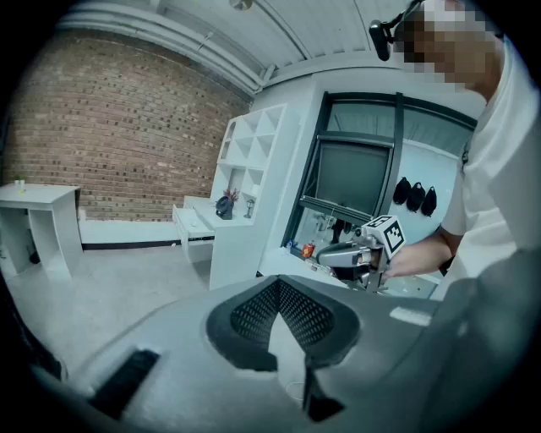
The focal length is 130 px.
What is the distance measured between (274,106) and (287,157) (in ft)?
1.793

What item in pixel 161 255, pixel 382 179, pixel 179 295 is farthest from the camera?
pixel 161 255

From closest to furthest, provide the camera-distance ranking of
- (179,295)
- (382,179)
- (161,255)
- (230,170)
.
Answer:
(179,295) < (382,179) < (161,255) < (230,170)

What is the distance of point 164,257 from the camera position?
1.277 meters

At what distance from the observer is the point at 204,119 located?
53.61 inches

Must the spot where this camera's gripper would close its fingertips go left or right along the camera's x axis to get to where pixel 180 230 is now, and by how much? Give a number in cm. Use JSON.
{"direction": "left", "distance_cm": 72.3}

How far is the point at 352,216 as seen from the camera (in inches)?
45.89

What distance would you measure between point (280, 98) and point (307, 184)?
1.298 meters

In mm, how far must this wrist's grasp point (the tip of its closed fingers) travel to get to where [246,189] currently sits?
1271

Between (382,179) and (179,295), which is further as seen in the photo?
(382,179)

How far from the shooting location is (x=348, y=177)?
4.225 ft

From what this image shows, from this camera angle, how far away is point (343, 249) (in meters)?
0.248

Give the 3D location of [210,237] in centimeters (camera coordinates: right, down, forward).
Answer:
(-46.6, 16.7, 88.4)

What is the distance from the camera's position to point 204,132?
1.449 m

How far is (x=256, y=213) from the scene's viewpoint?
113.1cm

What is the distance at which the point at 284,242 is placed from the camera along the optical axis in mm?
1626

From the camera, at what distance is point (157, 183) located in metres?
1.235

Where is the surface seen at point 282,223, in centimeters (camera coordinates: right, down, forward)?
(11.0, 10.5, 150.0)

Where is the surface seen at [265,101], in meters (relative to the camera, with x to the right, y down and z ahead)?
(-0.132, -1.742, 1.579)

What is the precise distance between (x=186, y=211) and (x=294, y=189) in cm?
120.3

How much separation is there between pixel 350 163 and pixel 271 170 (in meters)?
0.918

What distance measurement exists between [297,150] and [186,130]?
143.0 cm

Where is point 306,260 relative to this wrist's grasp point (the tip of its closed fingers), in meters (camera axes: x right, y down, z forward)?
(0.376, 0.476, 1.305)

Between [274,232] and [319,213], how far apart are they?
0.584 meters

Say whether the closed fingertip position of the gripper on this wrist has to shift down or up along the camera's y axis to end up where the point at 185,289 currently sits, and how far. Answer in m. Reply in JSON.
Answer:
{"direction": "down", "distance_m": 0.691}

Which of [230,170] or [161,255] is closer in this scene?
[161,255]
